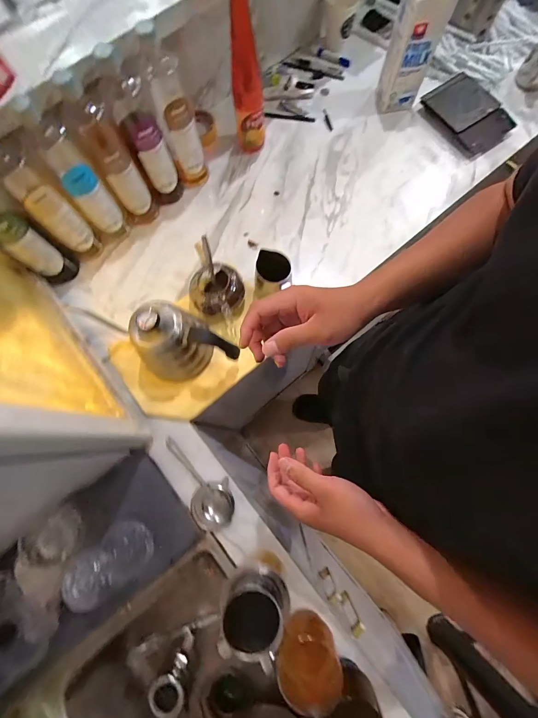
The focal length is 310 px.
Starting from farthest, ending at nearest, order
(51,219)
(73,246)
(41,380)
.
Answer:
(73,246) → (51,219) → (41,380)

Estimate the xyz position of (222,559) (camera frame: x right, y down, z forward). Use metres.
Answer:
(-0.076, 0.329, 0.516)

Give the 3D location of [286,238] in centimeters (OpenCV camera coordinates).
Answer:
(3.6, -25.3, 66.4)

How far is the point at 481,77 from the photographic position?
28.27 inches

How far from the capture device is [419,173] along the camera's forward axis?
2.243 feet

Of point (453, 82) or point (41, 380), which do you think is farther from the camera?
point (453, 82)

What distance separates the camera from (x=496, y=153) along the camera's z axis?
2.260ft

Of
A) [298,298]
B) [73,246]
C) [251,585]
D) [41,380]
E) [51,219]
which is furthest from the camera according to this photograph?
[73,246]

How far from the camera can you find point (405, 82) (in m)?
0.662

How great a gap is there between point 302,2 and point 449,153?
0.463 m

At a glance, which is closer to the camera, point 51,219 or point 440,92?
point 51,219

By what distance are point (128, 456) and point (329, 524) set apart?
36.2 centimetres

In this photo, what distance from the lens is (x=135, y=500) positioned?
560mm

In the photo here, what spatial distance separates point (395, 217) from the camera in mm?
656

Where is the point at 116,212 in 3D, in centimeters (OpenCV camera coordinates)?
(-29.7, -28.5, 61.1)

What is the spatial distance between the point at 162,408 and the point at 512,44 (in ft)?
3.669

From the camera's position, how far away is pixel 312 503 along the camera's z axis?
0.349m

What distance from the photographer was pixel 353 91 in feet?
2.397

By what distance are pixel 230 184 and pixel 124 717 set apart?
3.314 ft

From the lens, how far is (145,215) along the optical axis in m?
0.674

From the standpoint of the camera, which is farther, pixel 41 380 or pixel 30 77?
pixel 30 77

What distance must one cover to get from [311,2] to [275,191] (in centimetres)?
44.4

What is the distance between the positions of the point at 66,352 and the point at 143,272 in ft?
0.713
